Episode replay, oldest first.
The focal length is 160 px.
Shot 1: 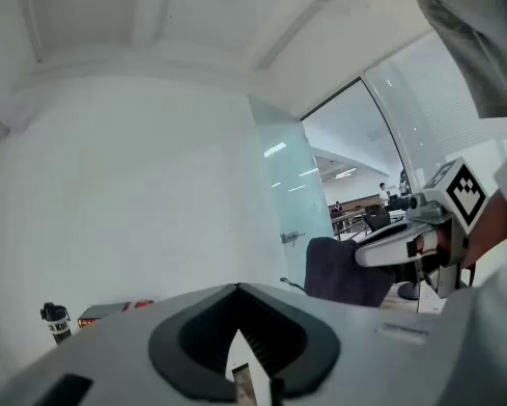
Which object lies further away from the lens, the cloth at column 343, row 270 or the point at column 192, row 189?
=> the point at column 192, row 189
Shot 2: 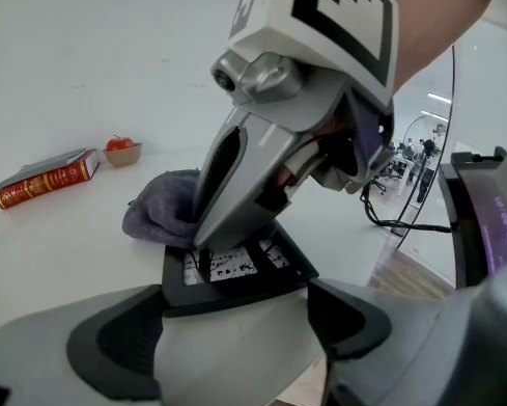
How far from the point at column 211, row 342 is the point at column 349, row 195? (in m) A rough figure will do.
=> 0.3 meters
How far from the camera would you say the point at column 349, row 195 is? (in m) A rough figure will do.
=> 0.3 meters
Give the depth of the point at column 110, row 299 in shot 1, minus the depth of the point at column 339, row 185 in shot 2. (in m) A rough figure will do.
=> 0.4 meters
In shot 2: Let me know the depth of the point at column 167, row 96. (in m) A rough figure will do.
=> 0.4 meters
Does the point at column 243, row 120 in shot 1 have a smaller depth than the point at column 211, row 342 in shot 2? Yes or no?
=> no
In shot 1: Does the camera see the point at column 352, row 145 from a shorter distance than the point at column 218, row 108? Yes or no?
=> no
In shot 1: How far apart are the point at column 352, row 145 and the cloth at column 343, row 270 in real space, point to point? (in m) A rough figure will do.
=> 4.0 meters
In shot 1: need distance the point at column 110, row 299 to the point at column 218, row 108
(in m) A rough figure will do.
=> 1.6 meters
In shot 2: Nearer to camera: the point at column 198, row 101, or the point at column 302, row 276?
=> the point at column 302, row 276
